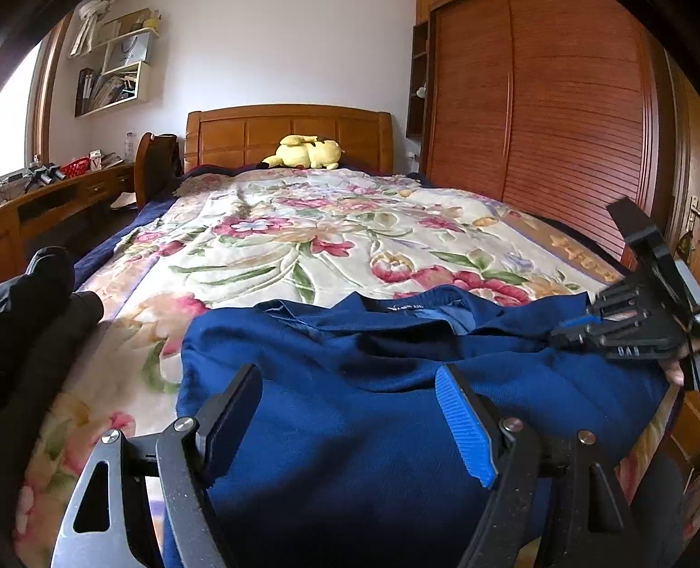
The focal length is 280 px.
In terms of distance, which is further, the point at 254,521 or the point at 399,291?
the point at 399,291

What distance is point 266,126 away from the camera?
5.134 ft

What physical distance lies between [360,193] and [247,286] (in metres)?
0.938

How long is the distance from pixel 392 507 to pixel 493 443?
66 mm

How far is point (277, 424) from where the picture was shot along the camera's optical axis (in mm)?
142

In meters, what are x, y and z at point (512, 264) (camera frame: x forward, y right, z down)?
(0.553, 0.363, -0.047)

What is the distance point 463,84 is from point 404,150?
847 mm

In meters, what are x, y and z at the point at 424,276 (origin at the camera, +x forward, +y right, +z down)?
(0.468, 0.127, -0.013)

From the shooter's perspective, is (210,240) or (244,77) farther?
(244,77)

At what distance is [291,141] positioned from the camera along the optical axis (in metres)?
1.459

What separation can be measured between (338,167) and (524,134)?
1.070 metres

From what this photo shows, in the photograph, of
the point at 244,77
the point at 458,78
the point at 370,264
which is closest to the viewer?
the point at 370,264

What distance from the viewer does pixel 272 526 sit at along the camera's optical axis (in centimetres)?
8.2

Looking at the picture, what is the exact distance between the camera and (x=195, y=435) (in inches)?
2.46

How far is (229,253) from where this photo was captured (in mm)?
504

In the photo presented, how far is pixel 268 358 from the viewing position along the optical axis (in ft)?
0.643

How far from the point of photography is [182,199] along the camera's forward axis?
1.038 meters

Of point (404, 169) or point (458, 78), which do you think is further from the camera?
point (404, 169)

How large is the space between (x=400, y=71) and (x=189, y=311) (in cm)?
225.3

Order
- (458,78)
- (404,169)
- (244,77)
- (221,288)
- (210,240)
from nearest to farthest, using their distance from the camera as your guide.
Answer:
(221,288) → (210,240) → (458,78) → (244,77) → (404,169)

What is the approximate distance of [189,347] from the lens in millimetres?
224

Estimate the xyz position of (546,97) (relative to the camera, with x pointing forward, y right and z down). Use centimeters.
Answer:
(72.6, 79.2, -76.6)

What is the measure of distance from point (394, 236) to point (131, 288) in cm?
56.3
